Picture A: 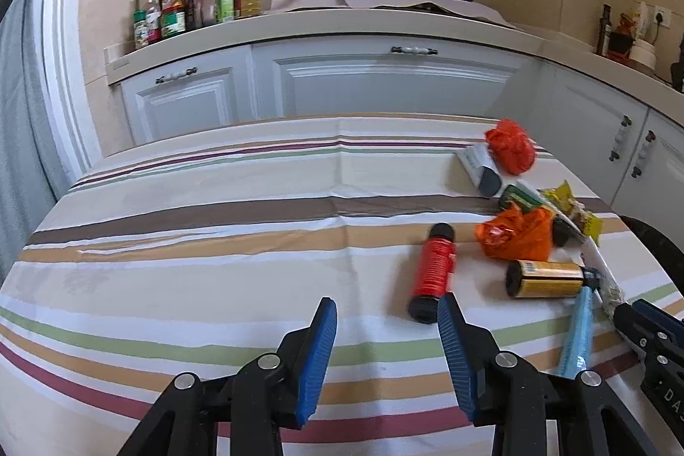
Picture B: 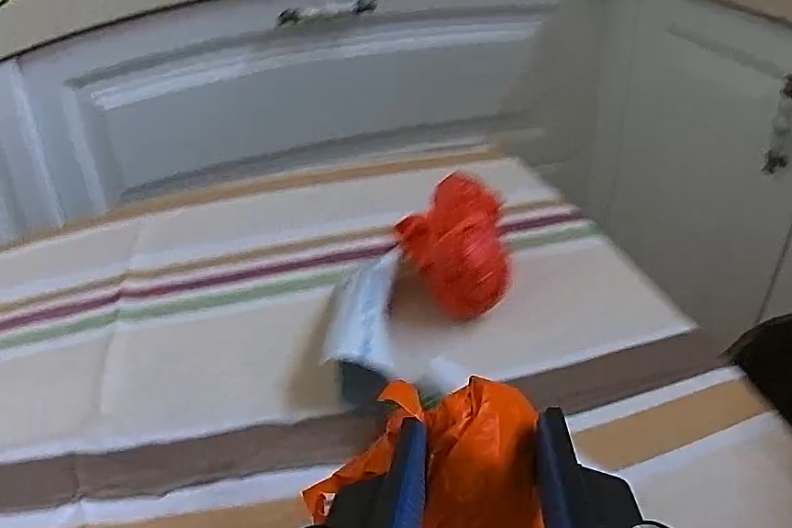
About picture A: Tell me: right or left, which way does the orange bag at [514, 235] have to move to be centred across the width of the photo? left
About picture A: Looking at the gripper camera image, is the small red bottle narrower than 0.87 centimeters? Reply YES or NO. NO
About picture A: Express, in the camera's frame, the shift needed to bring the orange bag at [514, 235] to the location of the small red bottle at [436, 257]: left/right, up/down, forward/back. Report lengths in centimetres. left by 5.7, down by 1.3, back by 1.3
